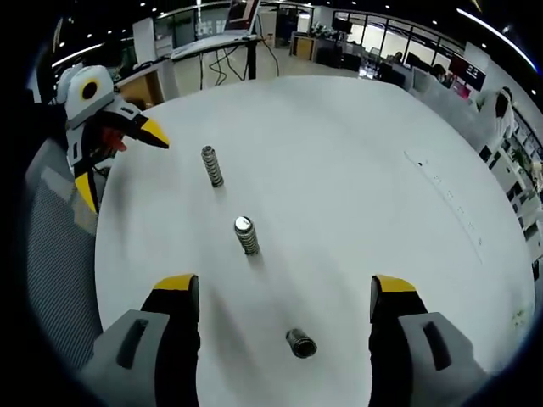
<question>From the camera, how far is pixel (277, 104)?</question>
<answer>36.6 centimetres</answer>
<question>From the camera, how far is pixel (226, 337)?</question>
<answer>12.4 centimetres</answer>
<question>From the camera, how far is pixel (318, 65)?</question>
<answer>365.7 centimetres</answer>
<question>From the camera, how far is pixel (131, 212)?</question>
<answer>19.3 centimetres</answer>
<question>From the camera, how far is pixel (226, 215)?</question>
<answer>20.0 centimetres</answer>
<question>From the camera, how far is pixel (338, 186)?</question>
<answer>23.2 centimetres</answer>
